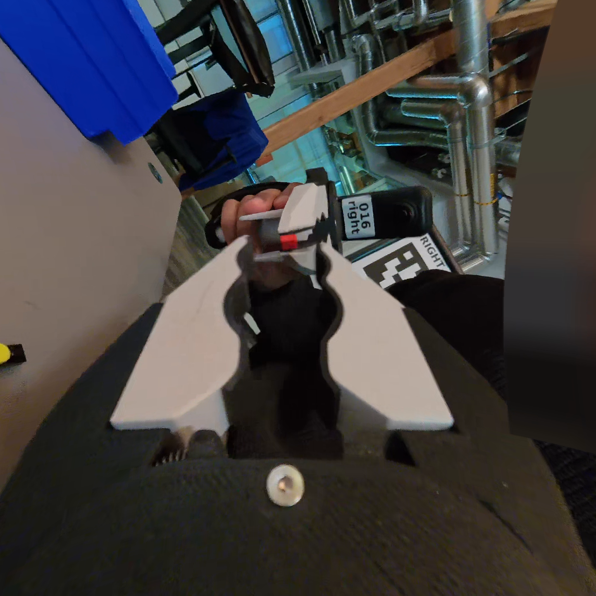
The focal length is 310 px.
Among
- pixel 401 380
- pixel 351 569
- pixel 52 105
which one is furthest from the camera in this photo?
pixel 52 105

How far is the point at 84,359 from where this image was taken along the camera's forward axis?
0.169 metres

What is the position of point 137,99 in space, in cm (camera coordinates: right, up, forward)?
(-15.0, 18.7, 27.3)

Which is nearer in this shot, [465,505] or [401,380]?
[465,505]

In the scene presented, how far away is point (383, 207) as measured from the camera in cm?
28.1

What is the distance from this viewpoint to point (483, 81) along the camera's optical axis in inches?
81.22

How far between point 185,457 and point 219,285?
0.051m

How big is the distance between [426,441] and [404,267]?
82.5cm

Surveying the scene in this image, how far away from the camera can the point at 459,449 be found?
0.062m

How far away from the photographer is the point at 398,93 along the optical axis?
2.790 metres

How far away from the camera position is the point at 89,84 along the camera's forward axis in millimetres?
259

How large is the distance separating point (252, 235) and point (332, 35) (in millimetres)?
5507

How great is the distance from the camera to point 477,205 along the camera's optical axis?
269.2 centimetres

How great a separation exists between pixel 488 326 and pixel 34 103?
43.3cm

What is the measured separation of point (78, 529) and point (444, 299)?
0.366 metres

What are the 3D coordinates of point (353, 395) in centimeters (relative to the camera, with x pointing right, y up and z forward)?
(1.2, -2.1, 7.1)

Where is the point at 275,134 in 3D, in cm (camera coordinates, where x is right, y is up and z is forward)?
(-19.3, 141.3, 255.5)

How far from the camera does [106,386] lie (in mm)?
71

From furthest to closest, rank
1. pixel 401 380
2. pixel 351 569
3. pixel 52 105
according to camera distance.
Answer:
pixel 52 105 → pixel 401 380 → pixel 351 569

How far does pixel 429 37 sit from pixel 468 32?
3.773 feet

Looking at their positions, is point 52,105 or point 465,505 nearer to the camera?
point 465,505

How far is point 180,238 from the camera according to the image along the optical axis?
285.7 cm
